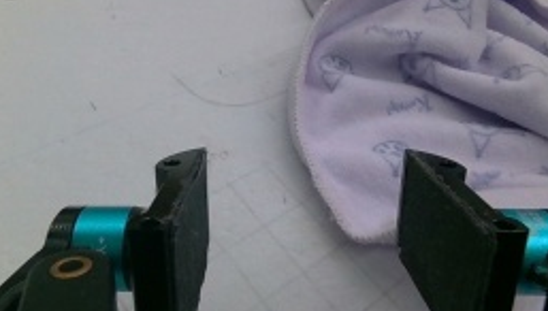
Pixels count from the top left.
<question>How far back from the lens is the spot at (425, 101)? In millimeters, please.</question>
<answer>I'd say 232 mm.</answer>
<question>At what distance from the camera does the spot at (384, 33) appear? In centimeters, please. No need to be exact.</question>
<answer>23 cm.</answer>
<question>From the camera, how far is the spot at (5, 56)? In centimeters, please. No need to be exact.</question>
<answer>Somewhere near 22 cm.</answer>
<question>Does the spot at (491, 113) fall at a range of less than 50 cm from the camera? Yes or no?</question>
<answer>yes</answer>
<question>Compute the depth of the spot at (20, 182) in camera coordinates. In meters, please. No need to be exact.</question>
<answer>0.18 m from the camera.</answer>
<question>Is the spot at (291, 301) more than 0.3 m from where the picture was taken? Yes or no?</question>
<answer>no</answer>
